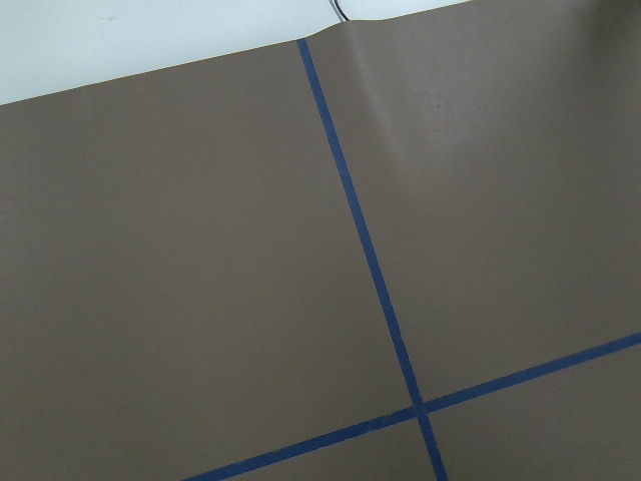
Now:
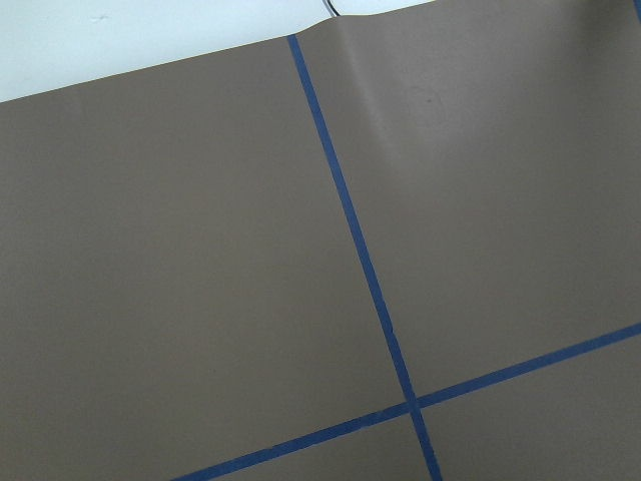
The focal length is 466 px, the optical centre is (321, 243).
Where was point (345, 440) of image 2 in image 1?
[352, 444]
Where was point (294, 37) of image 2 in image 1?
[304, 41]
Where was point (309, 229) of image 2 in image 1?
[318, 233]
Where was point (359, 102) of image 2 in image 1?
[368, 107]
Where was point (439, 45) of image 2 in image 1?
[448, 50]
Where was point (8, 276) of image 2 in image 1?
[17, 276]
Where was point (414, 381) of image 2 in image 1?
[421, 385]
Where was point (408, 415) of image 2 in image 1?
[415, 419]
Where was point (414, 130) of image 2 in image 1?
[422, 135]
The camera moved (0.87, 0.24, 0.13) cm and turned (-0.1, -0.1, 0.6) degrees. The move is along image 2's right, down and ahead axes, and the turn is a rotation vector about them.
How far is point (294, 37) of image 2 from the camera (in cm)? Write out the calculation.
In image 1: (304, 41)
Lens distortion: small
Corrected for the turn = (304, 41) rotated by (0.1, 0.1, -0.6) degrees = (303, 40)
Disparity in x = 303 - 294 = 9 px, too small to triangulate
Estimated depth ≈ 49.9 cm
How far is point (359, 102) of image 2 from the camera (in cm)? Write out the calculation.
In image 1: (368, 107)
Lens distortion: small
Corrected for the turn = (368, 107) rotated by (0.1, 0.1, -0.6) degrees = (367, 106)
Disparity in x = 367 - 359 = 8 px, too small to triangulate
Estimated depth ≈ 48.8 cm
